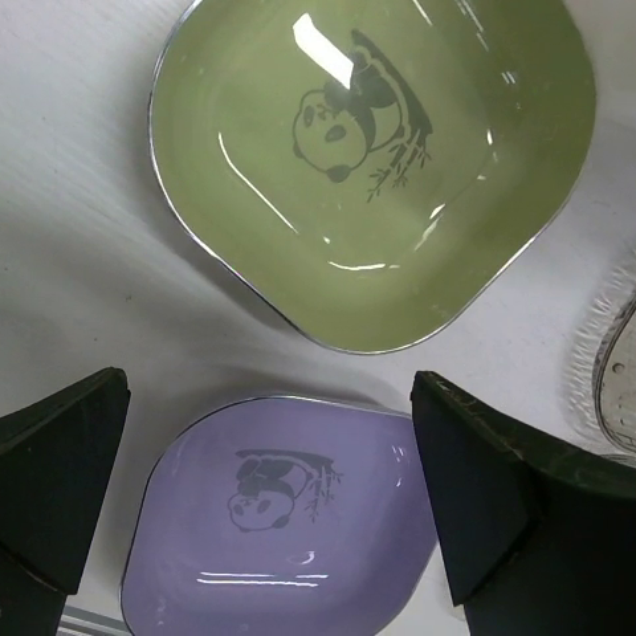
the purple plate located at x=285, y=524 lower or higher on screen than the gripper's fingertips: lower
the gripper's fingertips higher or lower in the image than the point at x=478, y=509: higher
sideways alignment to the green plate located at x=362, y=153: 35mm to the right
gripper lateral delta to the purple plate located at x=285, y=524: 5mm to the right
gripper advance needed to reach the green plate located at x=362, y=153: 104mm
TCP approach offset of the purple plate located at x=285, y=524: 7mm
